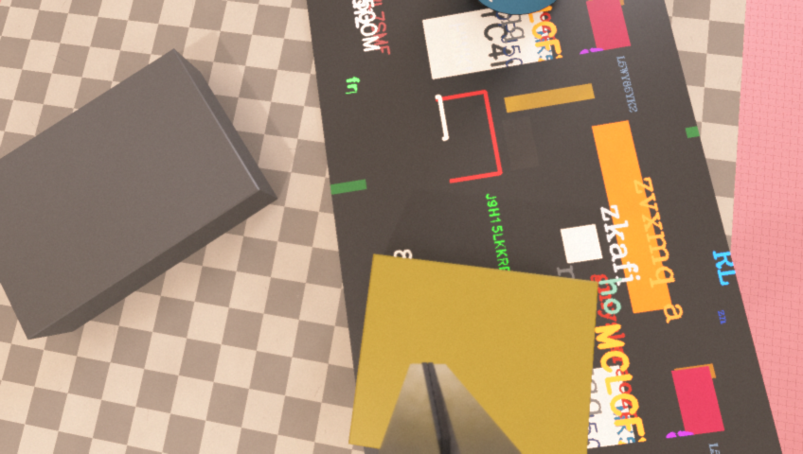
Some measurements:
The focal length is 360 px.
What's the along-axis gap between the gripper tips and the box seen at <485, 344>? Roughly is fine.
Approx. 2 in.
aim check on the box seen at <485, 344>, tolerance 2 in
yes
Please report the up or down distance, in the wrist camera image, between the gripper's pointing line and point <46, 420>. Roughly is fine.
Approximately 3 in down.
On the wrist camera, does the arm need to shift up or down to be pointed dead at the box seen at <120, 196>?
Camera frame says up.
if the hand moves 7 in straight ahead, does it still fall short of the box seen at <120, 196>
no
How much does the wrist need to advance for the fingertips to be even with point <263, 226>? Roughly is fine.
5 in along the approach axis.
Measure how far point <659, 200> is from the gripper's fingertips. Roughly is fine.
It's 8 in.
